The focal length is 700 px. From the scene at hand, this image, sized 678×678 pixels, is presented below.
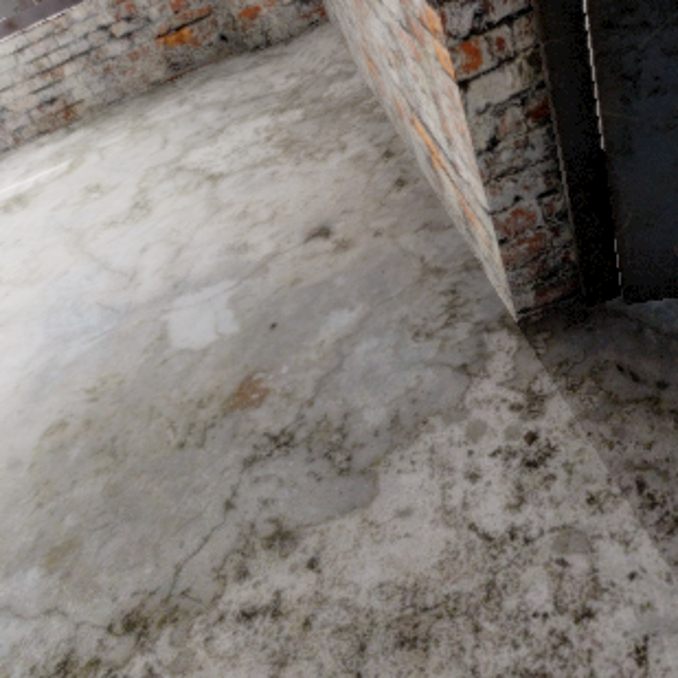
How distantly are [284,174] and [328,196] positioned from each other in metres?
0.41

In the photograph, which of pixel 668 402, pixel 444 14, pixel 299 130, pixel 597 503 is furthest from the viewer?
pixel 299 130

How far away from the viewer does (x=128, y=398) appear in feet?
8.22

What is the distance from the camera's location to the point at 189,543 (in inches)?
76.4

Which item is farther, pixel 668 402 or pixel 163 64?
pixel 163 64

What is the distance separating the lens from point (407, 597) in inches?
63.6

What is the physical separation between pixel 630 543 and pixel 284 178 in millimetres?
2339

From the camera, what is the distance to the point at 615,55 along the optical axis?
1535 millimetres

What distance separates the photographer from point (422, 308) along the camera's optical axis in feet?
7.58

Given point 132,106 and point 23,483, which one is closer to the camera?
point 23,483

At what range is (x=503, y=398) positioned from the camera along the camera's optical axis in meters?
1.93

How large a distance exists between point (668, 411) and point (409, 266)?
1.04m

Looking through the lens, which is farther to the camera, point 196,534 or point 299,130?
point 299,130

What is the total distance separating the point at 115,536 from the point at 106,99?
4.03 m

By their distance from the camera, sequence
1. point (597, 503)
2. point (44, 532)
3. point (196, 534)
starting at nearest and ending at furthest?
point (597, 503), point (196, 534), point (44, 532)

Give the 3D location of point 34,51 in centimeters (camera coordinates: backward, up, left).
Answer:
(-484, 204, 216)

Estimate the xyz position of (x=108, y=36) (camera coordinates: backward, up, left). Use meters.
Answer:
(-4.87, 2.16, 1.64)

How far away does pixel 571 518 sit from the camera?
1.62 meters

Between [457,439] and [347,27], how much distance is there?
2.63m

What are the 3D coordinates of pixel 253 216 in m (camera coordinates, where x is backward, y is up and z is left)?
(-3.17, 0.56, 0.39)

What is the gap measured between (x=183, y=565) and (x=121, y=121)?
3.78 meters

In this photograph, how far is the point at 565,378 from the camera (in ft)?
6.25

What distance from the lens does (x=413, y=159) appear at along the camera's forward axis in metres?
3.04
